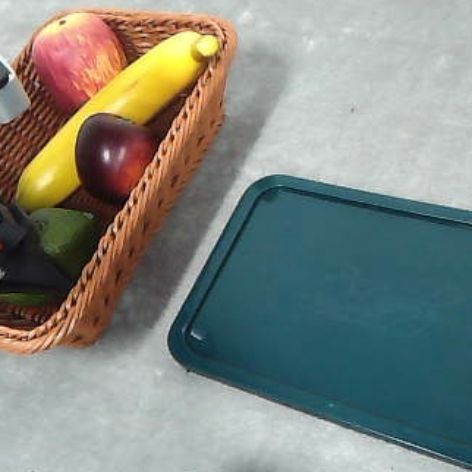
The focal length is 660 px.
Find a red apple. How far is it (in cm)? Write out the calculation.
Position in the image: (81, 52)
Edge pixels: (43, 83), (108, 27)
Size in pixels = sqrt((108 - 43)**2 + (83 - 27)**2) = 86 px
True size ~ 6.9 cm
Depth = focal length * true size / size in pixels = 660 * 6.9 / 86 = 53.0 cm
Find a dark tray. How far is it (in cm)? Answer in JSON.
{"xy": [411, 323], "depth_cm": 41.2}
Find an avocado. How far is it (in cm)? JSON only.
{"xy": [66, 239], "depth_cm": 44.9}
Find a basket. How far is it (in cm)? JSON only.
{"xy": [125, 235], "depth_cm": 42.9}
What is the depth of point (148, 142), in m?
0.47
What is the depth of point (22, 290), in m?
0.44
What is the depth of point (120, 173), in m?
0.46
